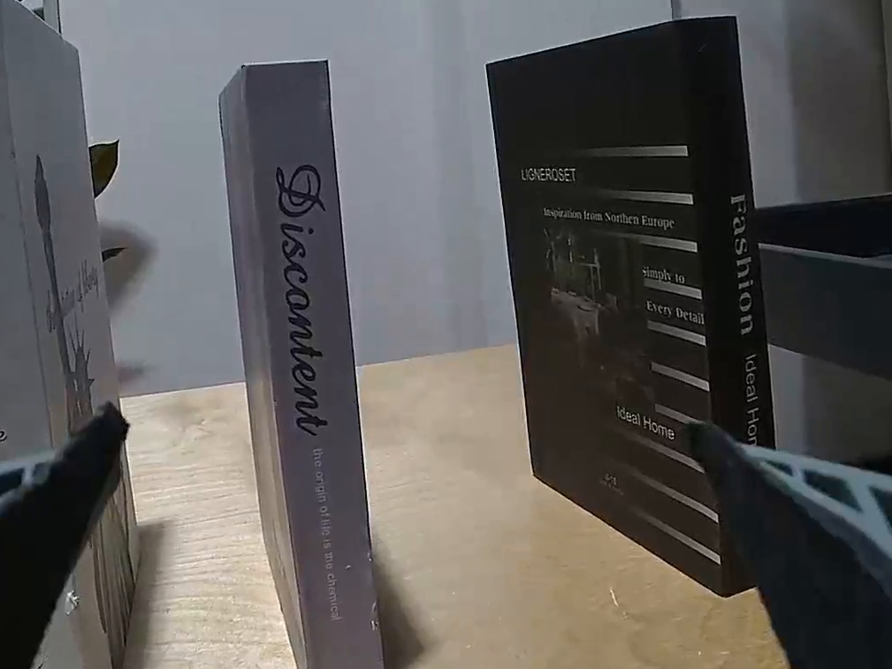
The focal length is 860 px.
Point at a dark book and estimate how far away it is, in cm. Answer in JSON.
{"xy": [622, 143], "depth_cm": 38.4}
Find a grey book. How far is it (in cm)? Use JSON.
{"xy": [276, 119], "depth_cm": 29.5}
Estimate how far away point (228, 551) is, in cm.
44.8
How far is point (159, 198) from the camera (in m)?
1.781
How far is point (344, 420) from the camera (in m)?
0.309
